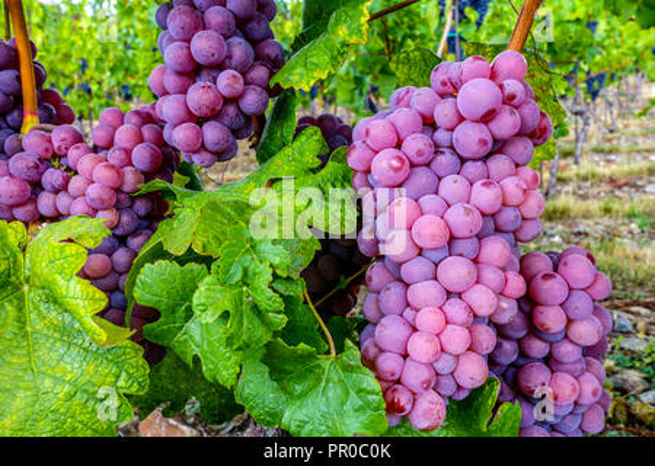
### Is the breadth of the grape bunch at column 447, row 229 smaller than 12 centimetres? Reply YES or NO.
YES.

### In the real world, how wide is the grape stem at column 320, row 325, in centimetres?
It measures about 0.2 centimetres.

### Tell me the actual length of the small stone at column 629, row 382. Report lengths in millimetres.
I'd put the small stone at column 629, row 382 at 40 millimetres.

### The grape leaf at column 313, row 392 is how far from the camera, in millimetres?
Depth: 337 millimetres.

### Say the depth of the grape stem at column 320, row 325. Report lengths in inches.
14.7 inches.

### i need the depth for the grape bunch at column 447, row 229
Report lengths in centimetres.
Maybe 33.2 centimetres.

